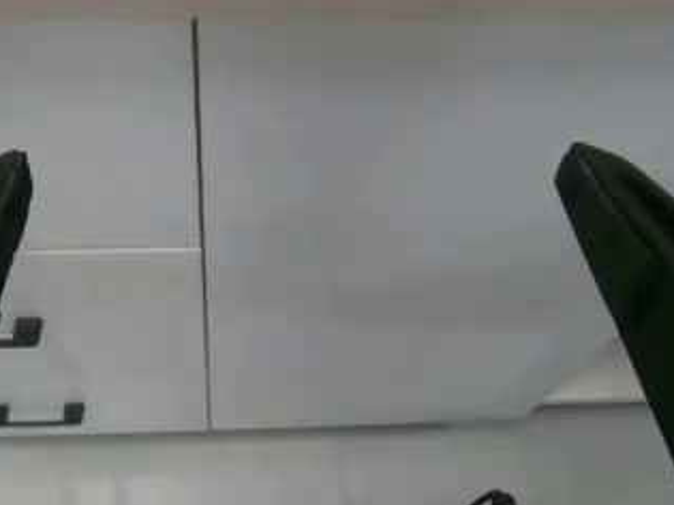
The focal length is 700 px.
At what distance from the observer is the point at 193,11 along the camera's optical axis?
0.932 feet

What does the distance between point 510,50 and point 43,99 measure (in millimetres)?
234

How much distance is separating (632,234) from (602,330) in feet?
2.013

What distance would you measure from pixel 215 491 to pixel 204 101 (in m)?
0.684

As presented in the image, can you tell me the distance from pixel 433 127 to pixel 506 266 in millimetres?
191

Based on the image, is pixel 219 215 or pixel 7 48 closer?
pixel 7 48

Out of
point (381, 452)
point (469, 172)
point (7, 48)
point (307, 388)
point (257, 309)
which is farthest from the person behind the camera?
point (381, 452)

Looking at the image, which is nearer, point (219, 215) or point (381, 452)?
point (219, 215)

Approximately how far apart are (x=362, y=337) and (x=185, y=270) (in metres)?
0.197

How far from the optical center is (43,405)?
713 millimetres

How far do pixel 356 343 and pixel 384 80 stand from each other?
33.8 centimetres

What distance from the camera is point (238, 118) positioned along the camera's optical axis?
365mm

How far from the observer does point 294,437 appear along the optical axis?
3.145 feet

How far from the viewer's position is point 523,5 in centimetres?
30.5

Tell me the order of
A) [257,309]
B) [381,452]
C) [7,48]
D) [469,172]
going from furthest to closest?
[381,452]
[257,309]
[469,172]
[7,48]

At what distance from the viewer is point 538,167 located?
17.35 inches

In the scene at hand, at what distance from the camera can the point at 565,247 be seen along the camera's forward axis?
0.535 metres

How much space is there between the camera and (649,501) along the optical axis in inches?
39.32

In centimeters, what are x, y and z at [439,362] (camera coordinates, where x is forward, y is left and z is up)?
(71.0, -9.7, -10.7)

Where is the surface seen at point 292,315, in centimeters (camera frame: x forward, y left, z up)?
(58.2, 4.0, -5.1)

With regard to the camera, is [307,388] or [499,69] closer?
[499,69]

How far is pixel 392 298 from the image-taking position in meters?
0.575

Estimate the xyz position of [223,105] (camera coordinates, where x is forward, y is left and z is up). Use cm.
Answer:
(35.5, 6.0, 7.6)
